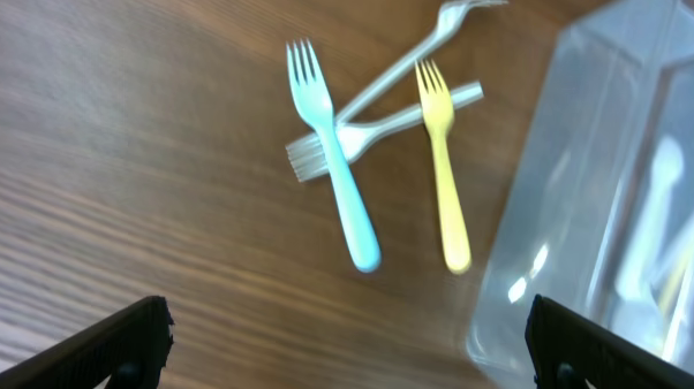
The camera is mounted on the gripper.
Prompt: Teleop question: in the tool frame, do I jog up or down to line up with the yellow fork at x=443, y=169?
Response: down

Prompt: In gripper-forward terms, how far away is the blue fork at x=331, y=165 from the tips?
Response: ~161mm

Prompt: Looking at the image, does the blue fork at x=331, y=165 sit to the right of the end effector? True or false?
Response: false

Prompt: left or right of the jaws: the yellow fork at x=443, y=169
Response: right

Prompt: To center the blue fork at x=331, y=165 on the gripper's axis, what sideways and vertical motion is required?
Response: 12mm to the left and 28mm down

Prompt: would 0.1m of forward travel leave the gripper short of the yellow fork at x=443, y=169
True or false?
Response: true

